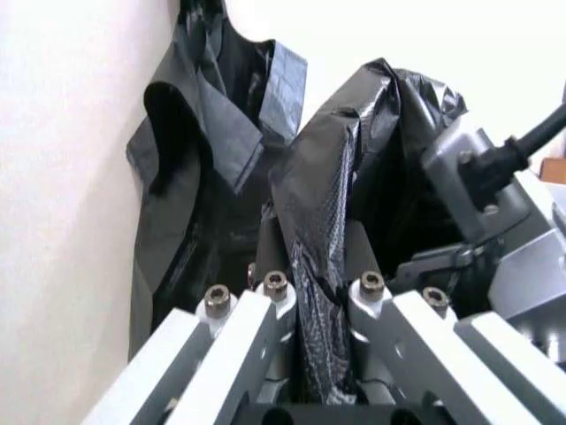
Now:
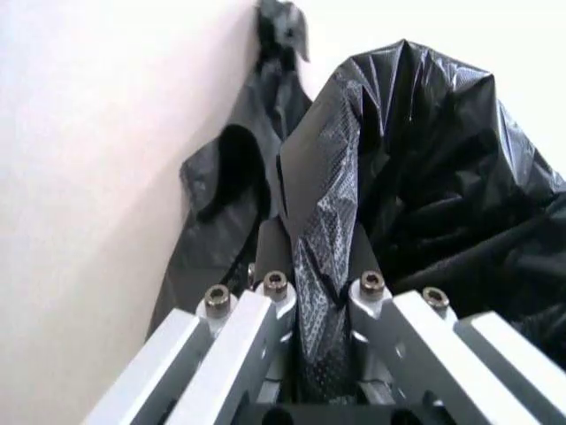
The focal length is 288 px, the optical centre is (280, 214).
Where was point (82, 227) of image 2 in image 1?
[36, 236]
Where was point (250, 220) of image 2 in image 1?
[197, 178]
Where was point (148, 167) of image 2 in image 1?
[90, 159]
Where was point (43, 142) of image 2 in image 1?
out of view
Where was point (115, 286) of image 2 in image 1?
[85, 282]
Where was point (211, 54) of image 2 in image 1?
[131, 22]
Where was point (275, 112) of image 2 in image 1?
[206, 62]
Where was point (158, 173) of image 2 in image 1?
[103, 162]
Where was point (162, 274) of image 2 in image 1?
[131, 259]
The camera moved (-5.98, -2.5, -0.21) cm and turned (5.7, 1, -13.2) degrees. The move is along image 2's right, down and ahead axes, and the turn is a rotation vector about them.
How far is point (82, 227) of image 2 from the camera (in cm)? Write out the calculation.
Same point in image 1: (36, 236)
Lens distortion: small
Corrected for the turn = (36, 236) rotated by (-5.7, -1, 13.2) degrees = (25, 207)
Parallax in x = 25 - 82 = -57 px
Pixels from centre = 25 - 280 = -255 px
Depth = (focal length * move right - pixels from centre * move ahead) / parallax = (288 * (-5.98) - (-255) * (-0.21)) / (-57) = (-1722.24 - 53.55) / (-57) = -1775.79 / (-57) = 31.2 cm
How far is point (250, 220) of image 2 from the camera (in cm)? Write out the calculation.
Same point in image 1: (197, 178)
Lens distortion: small, but non-square pixels can throw off triangulation
Estimated depth: about 32.5 cm
